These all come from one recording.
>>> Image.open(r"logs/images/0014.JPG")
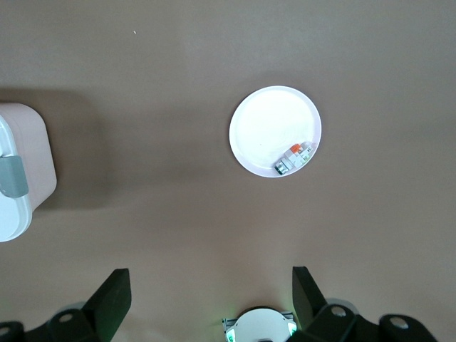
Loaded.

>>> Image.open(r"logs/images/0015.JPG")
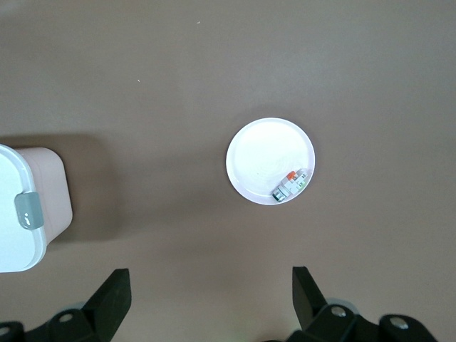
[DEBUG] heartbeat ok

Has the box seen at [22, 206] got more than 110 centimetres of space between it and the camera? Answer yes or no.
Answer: no
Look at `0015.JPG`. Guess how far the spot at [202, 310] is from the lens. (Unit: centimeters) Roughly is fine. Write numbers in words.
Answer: sixty-eight centimetres
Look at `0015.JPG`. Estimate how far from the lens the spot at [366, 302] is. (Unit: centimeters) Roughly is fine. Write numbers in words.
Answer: sixty-five centimetres
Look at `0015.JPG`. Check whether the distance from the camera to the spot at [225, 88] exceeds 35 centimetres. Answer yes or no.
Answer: yes
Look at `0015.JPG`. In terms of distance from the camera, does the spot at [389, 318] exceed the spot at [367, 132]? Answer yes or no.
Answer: no
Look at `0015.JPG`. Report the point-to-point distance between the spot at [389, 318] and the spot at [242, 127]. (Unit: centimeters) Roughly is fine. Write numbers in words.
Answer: fifty centimetres
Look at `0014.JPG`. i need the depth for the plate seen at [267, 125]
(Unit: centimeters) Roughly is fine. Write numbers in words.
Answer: fifty-six centimetres
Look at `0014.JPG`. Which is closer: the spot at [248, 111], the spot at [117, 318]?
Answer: the spot at [117, 318]
